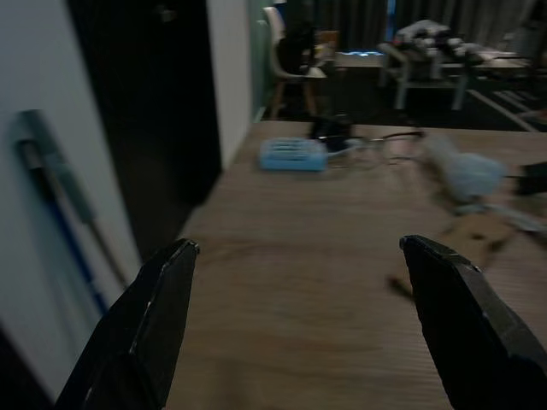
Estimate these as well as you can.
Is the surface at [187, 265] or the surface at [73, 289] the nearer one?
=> the surface at [187, 265]
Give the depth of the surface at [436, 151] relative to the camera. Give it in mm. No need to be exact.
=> 440 millimeters
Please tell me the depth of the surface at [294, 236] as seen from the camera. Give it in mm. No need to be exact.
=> 339 millimeters
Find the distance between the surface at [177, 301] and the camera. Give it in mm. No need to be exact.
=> 85 millimeters
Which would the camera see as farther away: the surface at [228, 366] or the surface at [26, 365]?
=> the surface at [26, 365]
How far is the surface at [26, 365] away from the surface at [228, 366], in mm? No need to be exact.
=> 523 millimeters
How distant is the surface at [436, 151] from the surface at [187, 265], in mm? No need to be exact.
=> 419 millimeters
